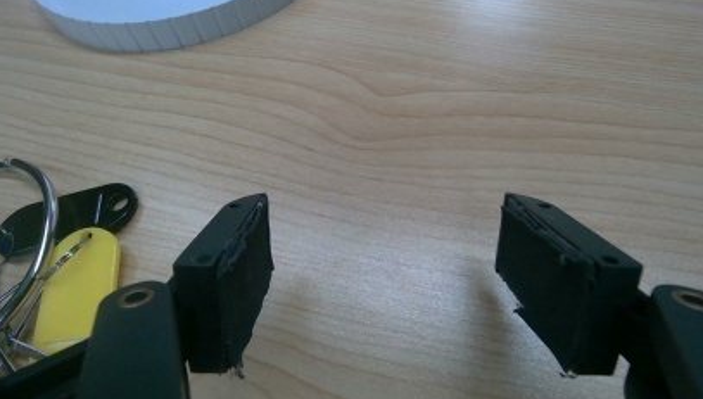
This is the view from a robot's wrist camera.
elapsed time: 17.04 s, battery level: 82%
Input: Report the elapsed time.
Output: The elapsed time is 17.04 s.
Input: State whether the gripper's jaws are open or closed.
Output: The gripper's jaws are open.
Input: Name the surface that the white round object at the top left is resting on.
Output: A light wood-grain surface.
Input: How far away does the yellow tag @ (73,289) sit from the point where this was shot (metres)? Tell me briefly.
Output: 0.12 m, roughly.
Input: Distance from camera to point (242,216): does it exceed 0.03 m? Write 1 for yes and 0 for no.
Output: 1
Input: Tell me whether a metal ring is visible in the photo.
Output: Yes, at the left edge.
